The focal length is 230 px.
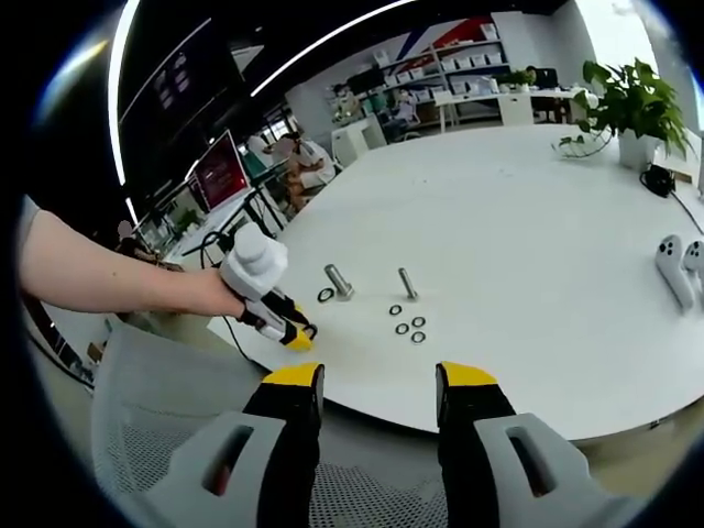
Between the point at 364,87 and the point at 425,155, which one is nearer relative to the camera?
the point at 425,155

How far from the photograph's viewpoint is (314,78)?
174.69 inches

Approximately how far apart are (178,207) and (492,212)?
5248mm

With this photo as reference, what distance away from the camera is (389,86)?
15.397ft

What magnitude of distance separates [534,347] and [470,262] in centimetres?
17.6

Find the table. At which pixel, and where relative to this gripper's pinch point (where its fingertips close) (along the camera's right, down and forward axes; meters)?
(528, 219), offset (0.291, -0.139, 0.231)

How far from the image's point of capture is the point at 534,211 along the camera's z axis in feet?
1.20

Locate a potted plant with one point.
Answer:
(633, 105)

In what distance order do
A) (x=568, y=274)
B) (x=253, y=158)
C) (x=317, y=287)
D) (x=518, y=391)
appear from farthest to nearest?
(x=253, y=158) → (x=317, y=287) → (x=568, y=274) → (x=518, y=391)

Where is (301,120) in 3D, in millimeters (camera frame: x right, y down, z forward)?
(-1714, -3673, 4958)

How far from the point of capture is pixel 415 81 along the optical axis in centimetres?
439.5

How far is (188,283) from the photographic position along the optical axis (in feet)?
0.71

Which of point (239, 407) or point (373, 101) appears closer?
point (239, 407)

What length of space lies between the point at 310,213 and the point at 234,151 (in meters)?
0.37

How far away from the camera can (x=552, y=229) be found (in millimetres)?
316

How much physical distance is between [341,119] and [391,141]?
4.443 feet

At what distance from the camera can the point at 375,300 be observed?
1.215 feet

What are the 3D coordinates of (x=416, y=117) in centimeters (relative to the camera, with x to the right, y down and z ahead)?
(102.9, -317.1, 423.1)

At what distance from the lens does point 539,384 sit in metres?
0.17
